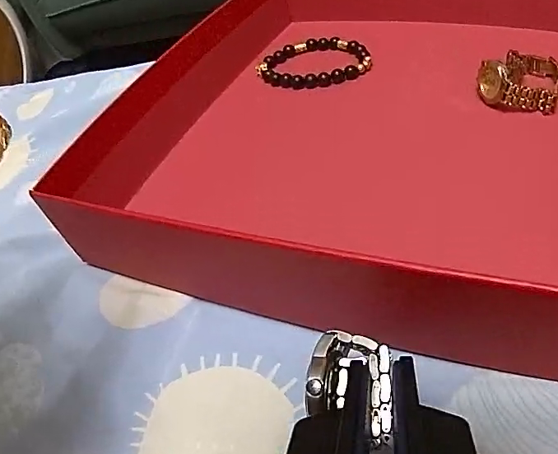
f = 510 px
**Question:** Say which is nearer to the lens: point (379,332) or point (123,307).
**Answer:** point (379,332)

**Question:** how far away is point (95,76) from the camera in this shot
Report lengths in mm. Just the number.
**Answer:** 404

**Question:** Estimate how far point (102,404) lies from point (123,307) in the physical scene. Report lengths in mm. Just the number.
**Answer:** 46

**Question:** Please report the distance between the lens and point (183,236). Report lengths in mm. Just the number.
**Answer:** 165

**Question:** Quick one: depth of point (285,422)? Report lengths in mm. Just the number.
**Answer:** 157

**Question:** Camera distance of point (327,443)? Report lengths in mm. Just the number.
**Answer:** 90

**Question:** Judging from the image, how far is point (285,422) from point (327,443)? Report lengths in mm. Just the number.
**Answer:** 71

